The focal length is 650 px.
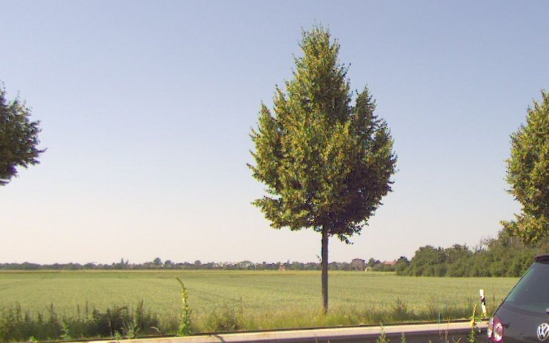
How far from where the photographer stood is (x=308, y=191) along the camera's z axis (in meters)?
21.8

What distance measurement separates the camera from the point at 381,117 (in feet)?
77.7

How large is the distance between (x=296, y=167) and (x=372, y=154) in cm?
293

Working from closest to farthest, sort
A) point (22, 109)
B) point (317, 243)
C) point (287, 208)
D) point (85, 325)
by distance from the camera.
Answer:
point (85, 325), point (22, 109), point (287, 208), point (317, 243)

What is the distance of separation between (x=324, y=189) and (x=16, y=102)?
9197mm

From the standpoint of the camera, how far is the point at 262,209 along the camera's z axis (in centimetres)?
2165

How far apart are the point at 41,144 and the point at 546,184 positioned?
65.9 feet

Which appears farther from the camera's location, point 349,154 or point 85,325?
point 349,154

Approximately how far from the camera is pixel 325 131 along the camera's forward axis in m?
23.0

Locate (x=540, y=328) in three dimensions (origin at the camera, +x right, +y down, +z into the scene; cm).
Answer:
(170, 95, 390)

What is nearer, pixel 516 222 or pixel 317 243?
pixel 317 243

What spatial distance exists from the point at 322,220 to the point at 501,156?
1098 centimetres

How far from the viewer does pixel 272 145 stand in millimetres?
23316

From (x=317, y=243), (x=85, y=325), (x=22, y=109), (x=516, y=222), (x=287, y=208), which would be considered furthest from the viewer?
(x=516, y=222)

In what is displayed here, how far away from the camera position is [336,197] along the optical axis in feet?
69.1

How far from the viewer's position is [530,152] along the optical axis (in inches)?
1119

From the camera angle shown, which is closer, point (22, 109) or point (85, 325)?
point (85, 325)

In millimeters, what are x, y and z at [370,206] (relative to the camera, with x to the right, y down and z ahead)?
(3509, 1183, 23121)

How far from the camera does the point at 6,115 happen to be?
64.7ft

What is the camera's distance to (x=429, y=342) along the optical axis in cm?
663

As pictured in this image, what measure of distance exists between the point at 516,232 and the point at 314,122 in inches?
459

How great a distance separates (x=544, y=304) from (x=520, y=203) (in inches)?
1109

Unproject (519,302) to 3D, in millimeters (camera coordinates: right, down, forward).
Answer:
(1646, 832, 4139)
